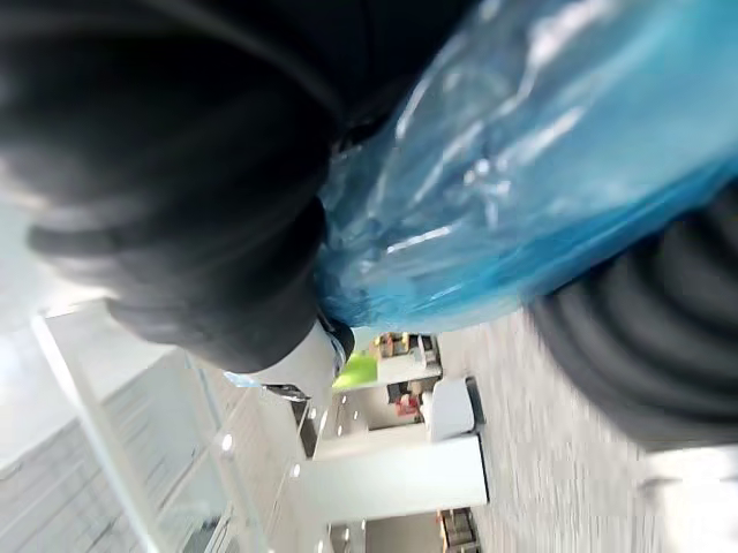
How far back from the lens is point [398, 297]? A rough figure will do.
3 inches
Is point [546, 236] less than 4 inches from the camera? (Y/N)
Y
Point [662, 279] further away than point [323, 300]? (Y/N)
N
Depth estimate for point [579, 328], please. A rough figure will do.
3 inches
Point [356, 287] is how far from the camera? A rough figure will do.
3 inches
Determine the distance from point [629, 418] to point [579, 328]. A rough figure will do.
1 inch
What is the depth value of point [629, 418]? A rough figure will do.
3 inches
